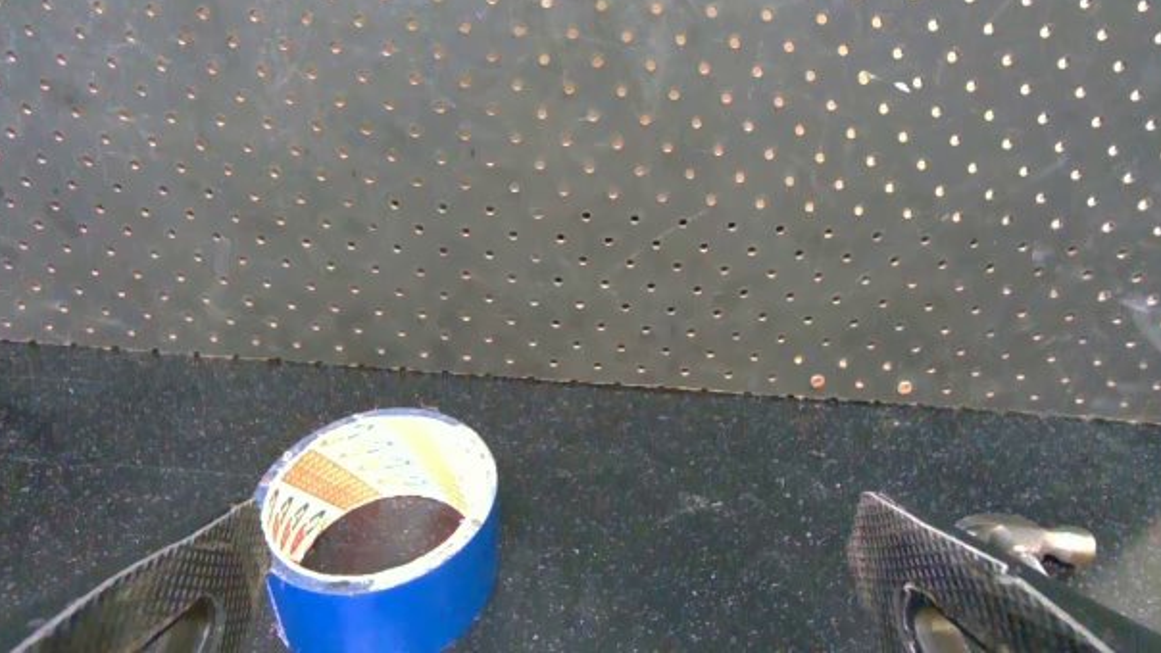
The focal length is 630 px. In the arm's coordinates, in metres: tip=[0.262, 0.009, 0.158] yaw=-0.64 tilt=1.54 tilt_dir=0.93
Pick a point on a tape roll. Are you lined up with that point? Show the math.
Tape roll: at (395, 452)
Spot straight below the gripper: below the picture
Gap right in the picture ≈ -0.066 m
Gap up in the picture ≈ 0.129 m
Picture right, in the arm's axes = (cos(yaw), sin(yaw)) = (cos(-0.64), sin(-0.64)) = (0.802, -0.597)
Picture up, in the arm's axes = (-sin(yaw), cos(yaw)) = (0.597, 0.802)
Move = gap right × picture right + gap up × picture up = -0.066 × (0.802, -0.597) + 0.129 × (0.597, 0.802) = (0.024, 0.143) m
New position = tip + move = (0.262, 0.009) + (0.024, 0.143) = (0.286, 0.152) m
Length of the move = √(0.024² + 0.143²) = 0.145 m
Lined up (within 0.02 m)? 0.145 ≥ 0.02, so no
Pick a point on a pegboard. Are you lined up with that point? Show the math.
Pegboard: at (741, 175)
Spot straight below the gripper: below the picture
Gap right in the picture ≈ 0.088 m
Gap up in the picture ≈ 0.241 m
Picture right, in the arm's axes = (cos(yaw), sin(yaw)) = (cos(-0.64), sin(-0.64)) = (0.802, -0.597)
Picture up, in the arm's axes = (-sin(yaw), cos(yaw)) = (0.597, 0.802)
Move = gap right × picture right + gap up × picture up = 0.088 × (0.802, -0.597) + 0.241 × (0.597, 0.802) = (0.214, 0.141) m
New position = tip + move = (0.262, 0.009) + (0.214, 0.141) = (0.476, 0.150) m
Length of the move = √(0.214² + 0.141²) = 0.256 m
Lined up (within 0.02 m)? 0.256 ≥ 0.02, so no
